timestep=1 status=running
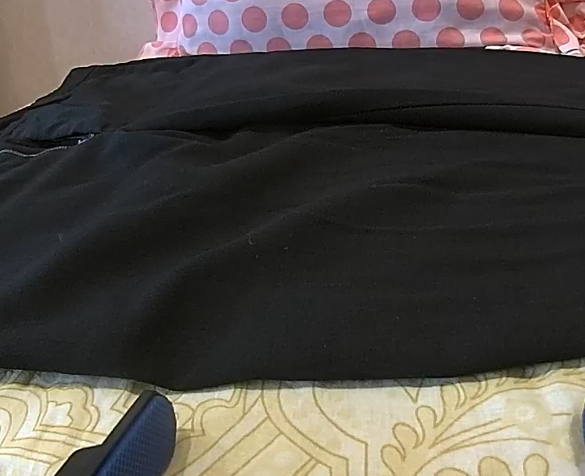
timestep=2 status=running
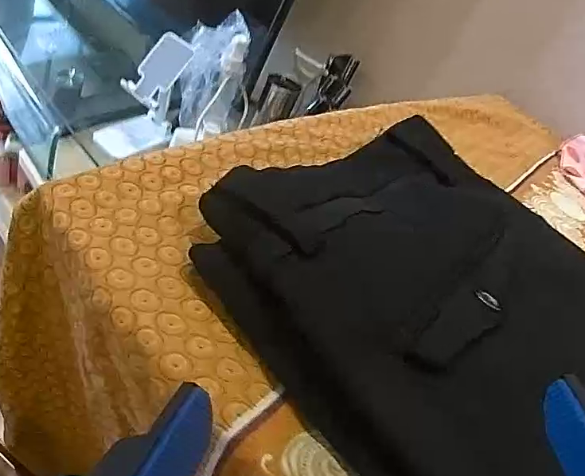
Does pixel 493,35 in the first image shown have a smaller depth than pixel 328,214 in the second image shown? No.
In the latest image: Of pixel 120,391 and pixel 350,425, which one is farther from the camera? Pixel 120,391.
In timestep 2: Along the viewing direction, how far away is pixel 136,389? 17 cm.
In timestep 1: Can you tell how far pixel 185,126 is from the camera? 29 cm.
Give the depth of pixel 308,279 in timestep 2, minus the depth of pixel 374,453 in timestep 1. 7 cm.
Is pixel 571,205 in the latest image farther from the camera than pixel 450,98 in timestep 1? Yes.
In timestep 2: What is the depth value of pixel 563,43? 55 cm.
